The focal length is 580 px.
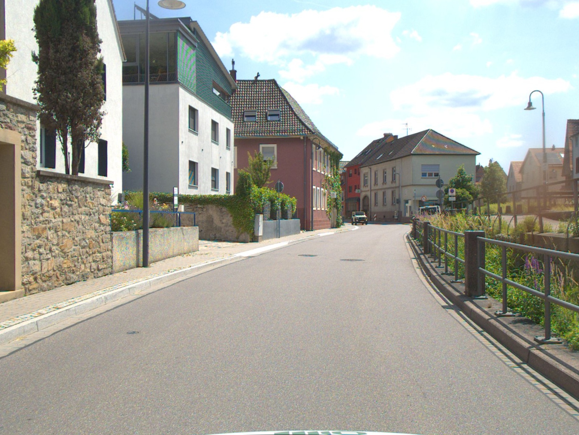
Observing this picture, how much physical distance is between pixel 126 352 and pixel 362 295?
5.57 m

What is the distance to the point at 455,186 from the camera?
59563 mm

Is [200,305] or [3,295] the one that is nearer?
[3,295]

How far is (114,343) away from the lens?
6.53 metres

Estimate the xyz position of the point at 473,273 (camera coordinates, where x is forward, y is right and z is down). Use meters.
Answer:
(10.26, 3.23, 0.93)

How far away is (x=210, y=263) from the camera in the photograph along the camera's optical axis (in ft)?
52.8

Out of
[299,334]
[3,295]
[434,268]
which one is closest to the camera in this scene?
[299,334]

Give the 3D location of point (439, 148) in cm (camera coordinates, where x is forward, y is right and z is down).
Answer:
(7875, 2024, -886)

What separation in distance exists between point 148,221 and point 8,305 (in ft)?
20.6

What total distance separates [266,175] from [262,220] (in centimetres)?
1217

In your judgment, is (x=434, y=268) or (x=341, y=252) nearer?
(x=434, y=268)

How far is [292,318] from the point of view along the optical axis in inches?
335

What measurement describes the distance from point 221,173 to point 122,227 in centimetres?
2475

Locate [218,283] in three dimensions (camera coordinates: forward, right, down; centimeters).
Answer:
(1217, -148, 131)

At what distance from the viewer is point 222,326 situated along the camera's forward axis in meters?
7.71

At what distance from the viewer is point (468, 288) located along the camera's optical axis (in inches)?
412

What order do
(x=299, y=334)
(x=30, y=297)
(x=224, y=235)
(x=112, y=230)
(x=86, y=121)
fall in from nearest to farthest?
(x=299, y=334) < (x=30, y=297) < (x=86, y=121) < (x=112, y=230) < (x=224, y=235)

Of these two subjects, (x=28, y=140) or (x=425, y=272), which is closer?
(x=28, y=140)

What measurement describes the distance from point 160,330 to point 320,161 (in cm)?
4466

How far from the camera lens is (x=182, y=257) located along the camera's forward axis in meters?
17.0

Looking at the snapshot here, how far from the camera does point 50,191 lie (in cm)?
988

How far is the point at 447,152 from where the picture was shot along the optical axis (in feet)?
256

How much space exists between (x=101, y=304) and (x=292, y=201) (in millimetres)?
30884
